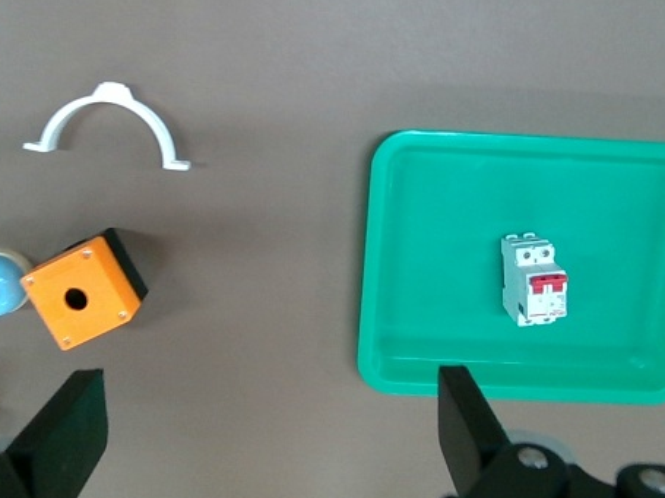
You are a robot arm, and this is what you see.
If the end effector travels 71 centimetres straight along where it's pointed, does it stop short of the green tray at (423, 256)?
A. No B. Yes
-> A. No
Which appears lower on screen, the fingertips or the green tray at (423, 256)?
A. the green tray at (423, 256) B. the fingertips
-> B. the fingertips
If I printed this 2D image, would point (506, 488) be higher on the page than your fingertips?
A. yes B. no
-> B. no
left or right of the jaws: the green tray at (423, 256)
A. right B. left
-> A. right
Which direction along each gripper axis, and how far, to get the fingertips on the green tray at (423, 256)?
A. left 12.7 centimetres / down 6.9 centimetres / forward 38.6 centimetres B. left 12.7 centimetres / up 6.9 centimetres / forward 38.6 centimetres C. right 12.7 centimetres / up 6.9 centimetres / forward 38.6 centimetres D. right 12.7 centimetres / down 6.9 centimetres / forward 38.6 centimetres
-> D. right 12.7 centimetres / down 6.9 centimetres / forward 38.6 centimetres
